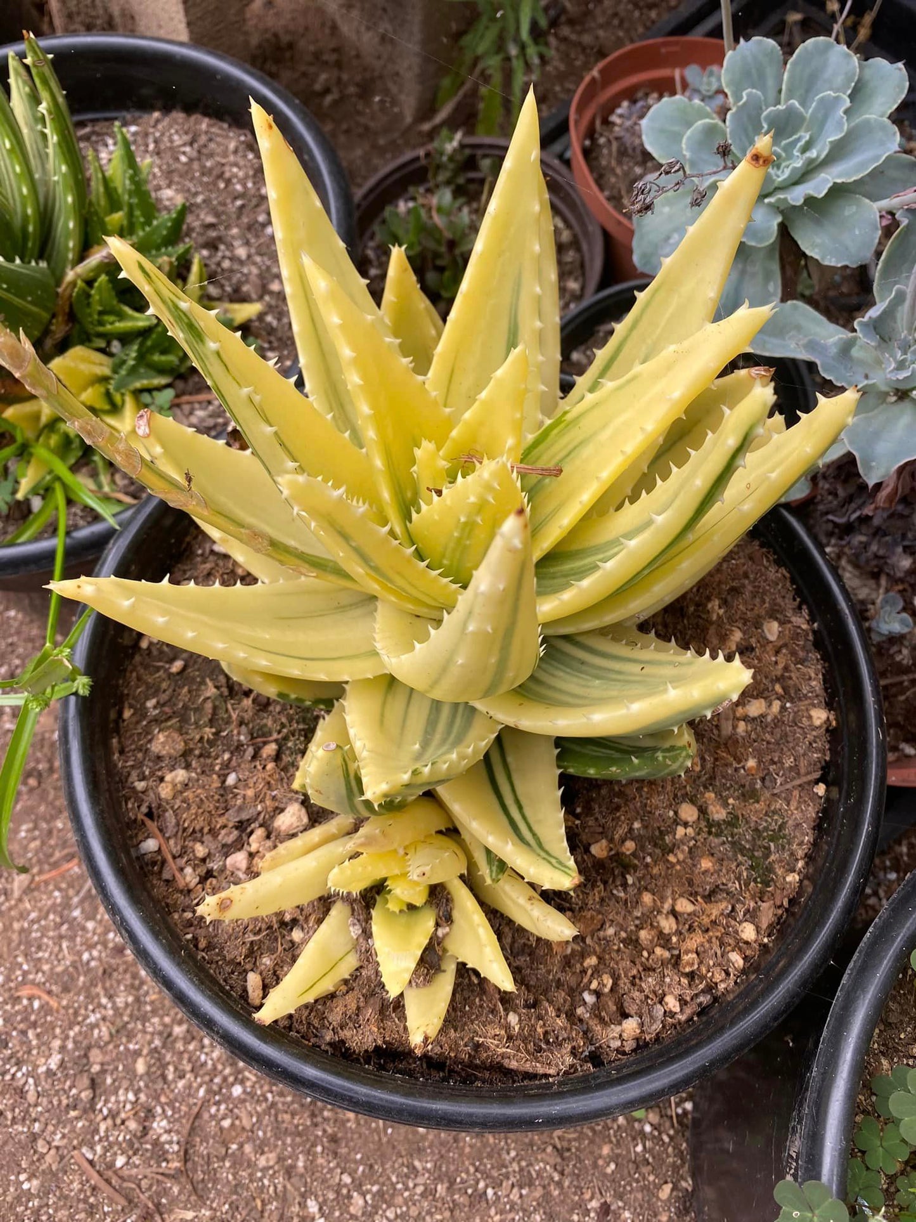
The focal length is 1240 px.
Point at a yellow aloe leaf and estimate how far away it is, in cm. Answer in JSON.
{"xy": [499, 286], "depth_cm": 38.4}
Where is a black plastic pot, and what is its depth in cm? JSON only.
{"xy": [524, 1099], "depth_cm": 39.1}
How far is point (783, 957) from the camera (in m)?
0.412
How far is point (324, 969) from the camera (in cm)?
39.6
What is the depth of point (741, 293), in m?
0.477
